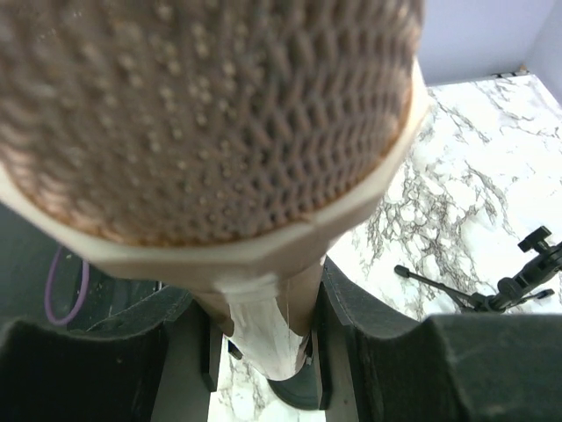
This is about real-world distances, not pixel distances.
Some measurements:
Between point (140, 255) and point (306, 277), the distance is 0.042 meters.
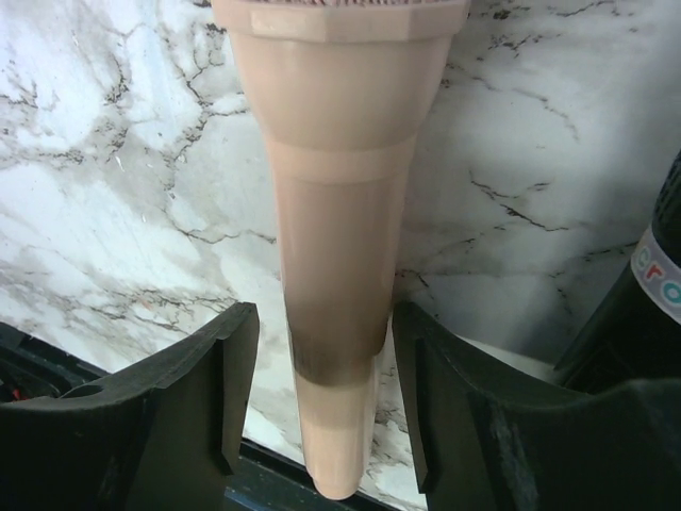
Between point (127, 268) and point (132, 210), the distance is 0.041 meters.
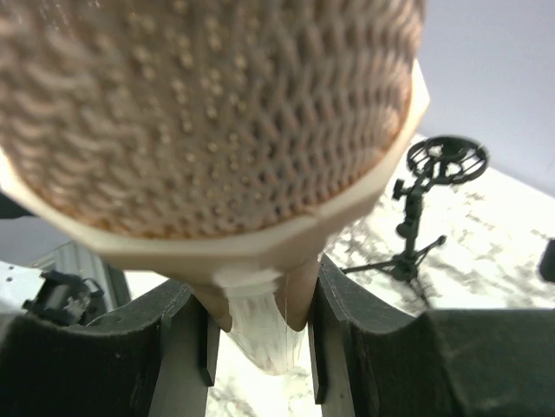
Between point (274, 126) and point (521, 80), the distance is 0.666 meters.
